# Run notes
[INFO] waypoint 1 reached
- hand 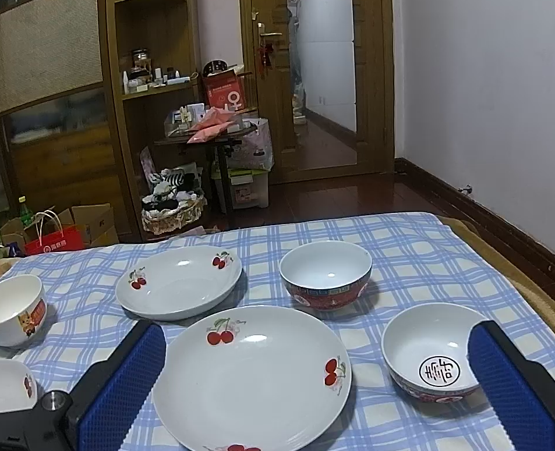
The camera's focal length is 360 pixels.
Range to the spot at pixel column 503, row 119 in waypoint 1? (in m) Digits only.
1.21

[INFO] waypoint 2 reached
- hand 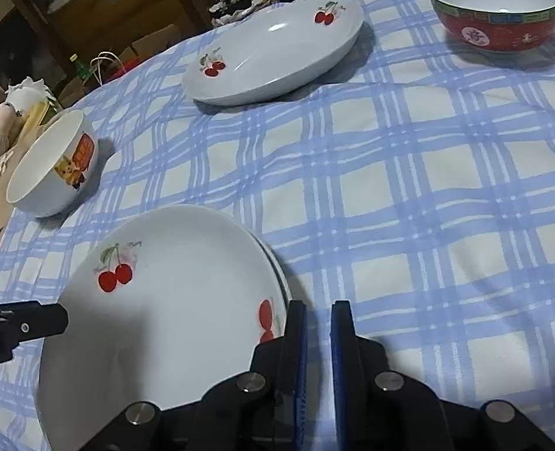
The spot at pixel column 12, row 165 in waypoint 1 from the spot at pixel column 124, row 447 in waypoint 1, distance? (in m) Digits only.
1.78

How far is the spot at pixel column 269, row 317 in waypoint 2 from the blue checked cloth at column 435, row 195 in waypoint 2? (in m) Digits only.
0.11

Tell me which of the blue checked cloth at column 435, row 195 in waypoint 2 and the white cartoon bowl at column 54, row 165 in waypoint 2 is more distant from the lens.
white cartoon bowl

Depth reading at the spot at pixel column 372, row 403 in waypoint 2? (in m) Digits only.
0.07

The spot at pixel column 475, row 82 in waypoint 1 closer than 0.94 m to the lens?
no

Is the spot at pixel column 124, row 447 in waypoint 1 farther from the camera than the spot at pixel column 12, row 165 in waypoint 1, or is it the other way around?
spot at pixel column 12, row 165 in waypoint 1

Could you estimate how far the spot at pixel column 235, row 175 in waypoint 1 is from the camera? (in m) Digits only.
1.77

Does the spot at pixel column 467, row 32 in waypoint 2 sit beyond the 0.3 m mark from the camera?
no

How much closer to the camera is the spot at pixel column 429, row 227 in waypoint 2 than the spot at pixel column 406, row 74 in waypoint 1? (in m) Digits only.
1.83

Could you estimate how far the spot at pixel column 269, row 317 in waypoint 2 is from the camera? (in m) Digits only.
0.16

